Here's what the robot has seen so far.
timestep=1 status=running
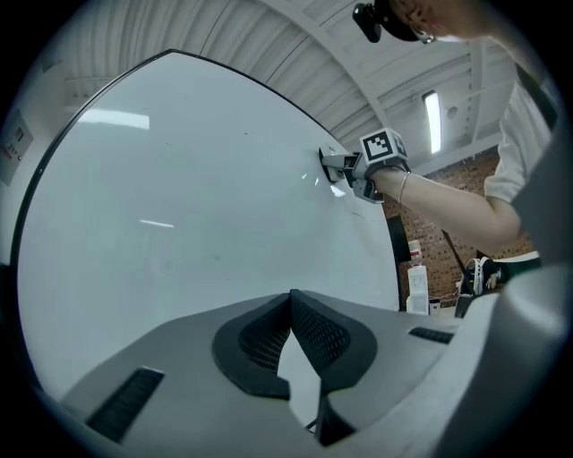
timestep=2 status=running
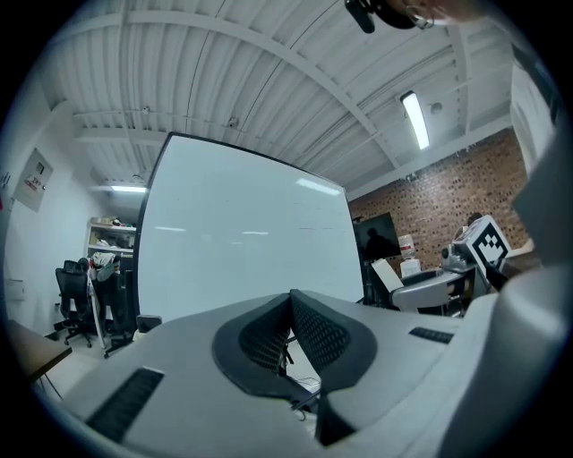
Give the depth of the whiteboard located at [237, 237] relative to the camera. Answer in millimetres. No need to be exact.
about 433 millimetres
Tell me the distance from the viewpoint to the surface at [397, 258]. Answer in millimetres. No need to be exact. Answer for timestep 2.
about 1728 millimetres
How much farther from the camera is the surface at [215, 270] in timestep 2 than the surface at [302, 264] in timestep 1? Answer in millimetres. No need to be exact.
169 millimetres
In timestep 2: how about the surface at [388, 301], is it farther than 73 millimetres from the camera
yes
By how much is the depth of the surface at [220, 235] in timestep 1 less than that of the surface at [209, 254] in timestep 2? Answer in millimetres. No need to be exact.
234 millimetres
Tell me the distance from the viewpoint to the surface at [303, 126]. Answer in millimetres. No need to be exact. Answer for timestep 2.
about 1486 millimetres
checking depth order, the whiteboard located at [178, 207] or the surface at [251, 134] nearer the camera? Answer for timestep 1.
the whiteboard located at [178, 207]
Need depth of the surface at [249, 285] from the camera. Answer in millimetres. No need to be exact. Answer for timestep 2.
about 412 millimetres
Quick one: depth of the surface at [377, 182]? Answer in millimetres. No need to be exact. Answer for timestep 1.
about 246 millimetres
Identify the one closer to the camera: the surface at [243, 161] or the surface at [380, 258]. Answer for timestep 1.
the surface at [243, 161]
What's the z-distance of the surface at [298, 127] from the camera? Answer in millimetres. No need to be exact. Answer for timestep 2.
about 1497 millimetres
